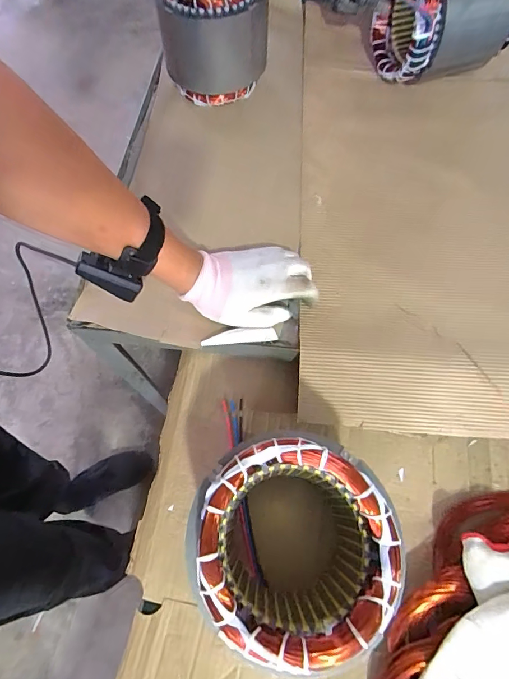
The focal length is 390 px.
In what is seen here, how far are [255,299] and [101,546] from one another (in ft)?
2.356

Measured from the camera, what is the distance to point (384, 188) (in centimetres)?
55.6

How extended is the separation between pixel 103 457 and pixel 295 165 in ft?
3.304

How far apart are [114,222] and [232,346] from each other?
0.181 metres

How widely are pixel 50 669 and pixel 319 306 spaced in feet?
4.053

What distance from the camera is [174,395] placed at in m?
0.483

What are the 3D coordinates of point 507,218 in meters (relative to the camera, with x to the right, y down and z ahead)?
(0.338, -0.163, 0.539)

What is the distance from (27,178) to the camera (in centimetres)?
28.0

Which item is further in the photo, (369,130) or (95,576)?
(95,576)

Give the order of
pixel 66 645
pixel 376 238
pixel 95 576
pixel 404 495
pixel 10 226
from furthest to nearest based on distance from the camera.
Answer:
pixel 10 226, pixel 66 645, pixel 95 576, pixel 376 238, pixel 404 495

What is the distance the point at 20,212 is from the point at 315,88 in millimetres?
547

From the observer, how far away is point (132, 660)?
0.383 meters

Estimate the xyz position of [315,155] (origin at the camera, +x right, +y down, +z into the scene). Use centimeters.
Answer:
(8.9, -27.1, 57.3)

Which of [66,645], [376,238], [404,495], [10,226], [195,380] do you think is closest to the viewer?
[404,495]

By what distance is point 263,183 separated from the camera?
2.162 ft

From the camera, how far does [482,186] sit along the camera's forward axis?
0.561 meters

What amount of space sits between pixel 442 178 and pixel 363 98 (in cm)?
18.9

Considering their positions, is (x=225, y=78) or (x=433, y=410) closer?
(x=433, y=410)

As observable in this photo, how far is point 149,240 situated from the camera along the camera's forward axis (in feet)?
1.317

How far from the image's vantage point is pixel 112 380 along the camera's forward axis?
4.518ft

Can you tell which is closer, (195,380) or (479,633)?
(479,633)

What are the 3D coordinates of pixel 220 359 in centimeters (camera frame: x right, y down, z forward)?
(-4.3, 2.4, 48.7)

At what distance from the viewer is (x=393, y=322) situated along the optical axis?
47.1 cm
